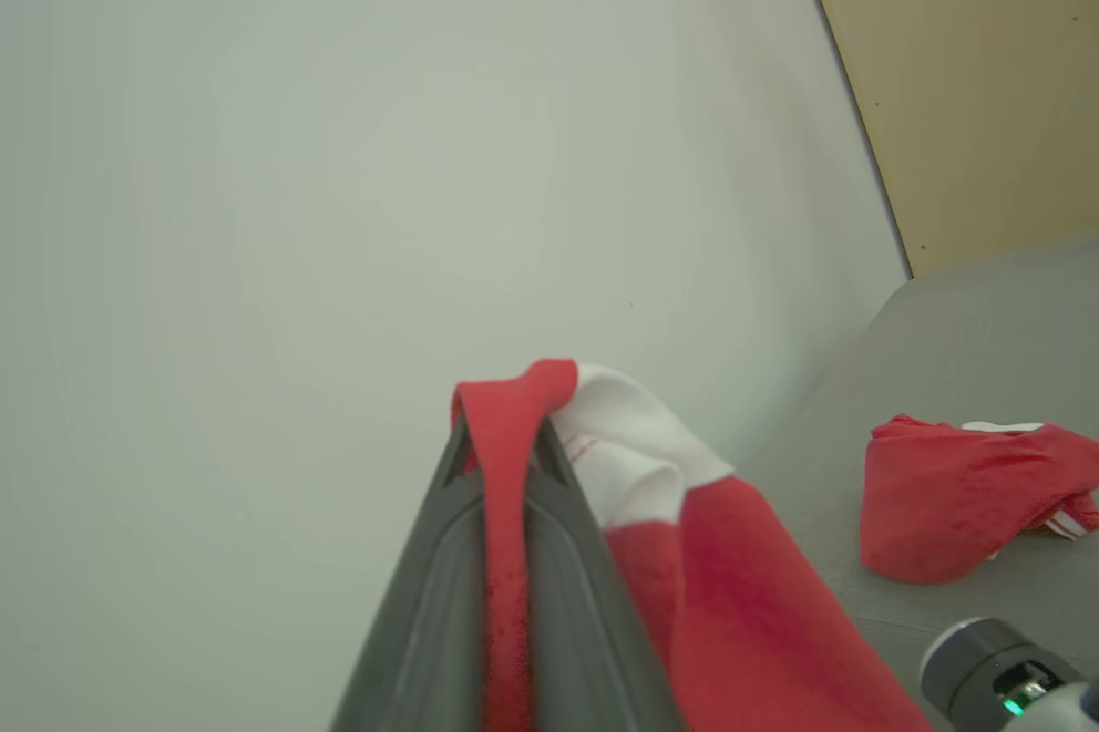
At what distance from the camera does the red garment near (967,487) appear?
Estimated at 46.4 centimetres.

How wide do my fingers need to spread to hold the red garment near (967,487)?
Close to 11.6 centimetres.

